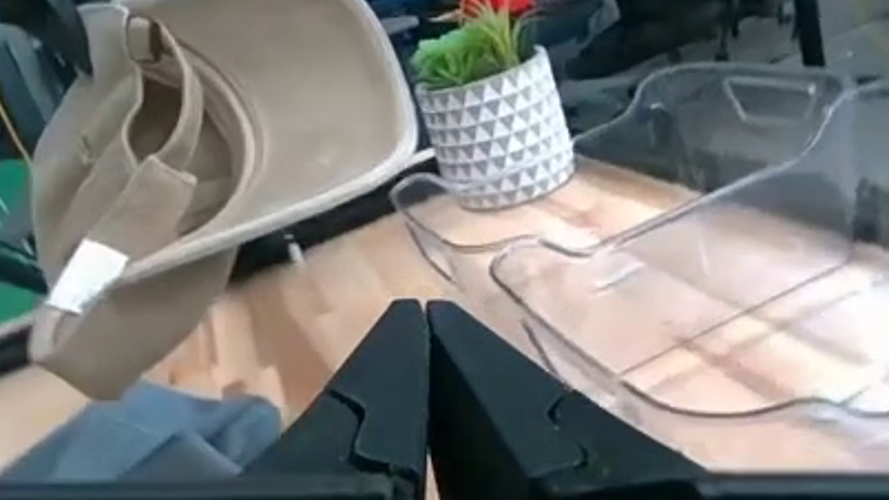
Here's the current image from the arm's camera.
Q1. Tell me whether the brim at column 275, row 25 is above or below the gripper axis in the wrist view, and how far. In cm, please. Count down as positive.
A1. -1.5

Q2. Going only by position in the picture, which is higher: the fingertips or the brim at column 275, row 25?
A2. the brim at column 275, row 25

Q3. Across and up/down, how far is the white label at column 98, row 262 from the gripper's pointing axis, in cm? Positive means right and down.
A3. [-12.6, 7.3]

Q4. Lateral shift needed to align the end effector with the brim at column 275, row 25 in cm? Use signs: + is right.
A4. -5.8

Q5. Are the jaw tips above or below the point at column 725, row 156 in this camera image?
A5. below

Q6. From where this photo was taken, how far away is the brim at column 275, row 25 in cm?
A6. 36.7

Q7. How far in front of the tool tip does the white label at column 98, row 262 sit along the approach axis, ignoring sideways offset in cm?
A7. 18.4

